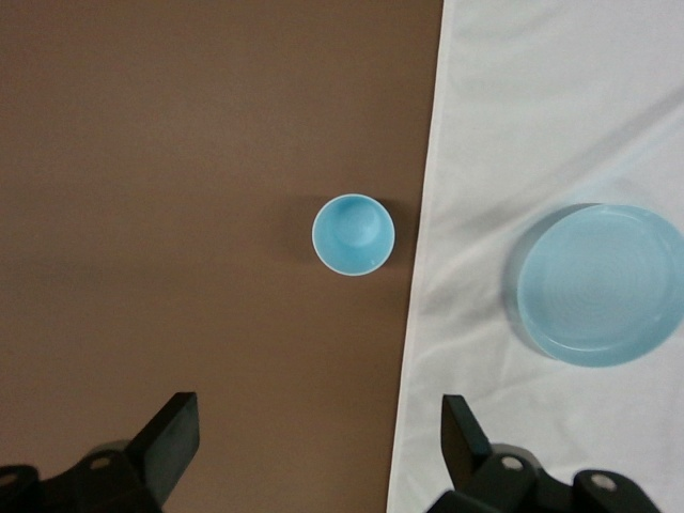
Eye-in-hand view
Does the gap between the lens and the blue plate @ (602, 283) exceed 250 mm? Answer yes or no.
=> yes
Give me the range from the camera to point (648, 53). [mm] Tell me briefly.
=> The camera is 411 mm from point (648, 53).
Say the depth of the blue cup @ (354, 234). [mm] Tell me briefly.
=> It's about 455 mm away.
If I'm looking through this camera, how far away is point (266, 429) (mm)? Tell me briefly.
=> Approximately 532 mm.
how far point (122, 449) from the blue plate @ (602, 283)
[mm] Tell me briefly.
=> About 492 mm.
I'd like the distance from the camera to point (158, 352). [mm] Tell me briefly.
=> I'd estimate 518 mm.
